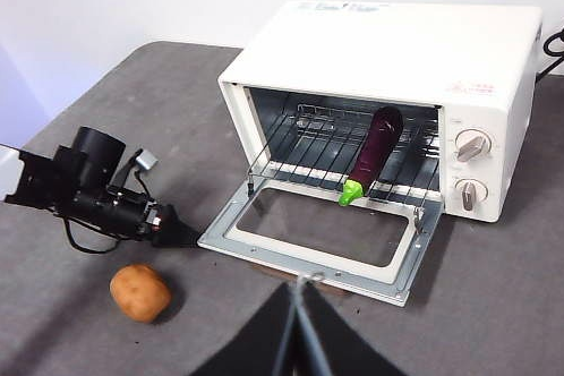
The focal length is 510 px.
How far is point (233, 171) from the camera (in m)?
0.836
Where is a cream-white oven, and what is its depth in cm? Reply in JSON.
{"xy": [403, 49], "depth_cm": 61.8}
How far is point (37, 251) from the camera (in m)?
0.793
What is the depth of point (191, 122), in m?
0.956
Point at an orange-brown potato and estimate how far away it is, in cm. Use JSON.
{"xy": [139, 293], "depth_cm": 63.3}
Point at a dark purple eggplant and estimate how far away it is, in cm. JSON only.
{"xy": [379, 144], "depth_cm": 64.5}
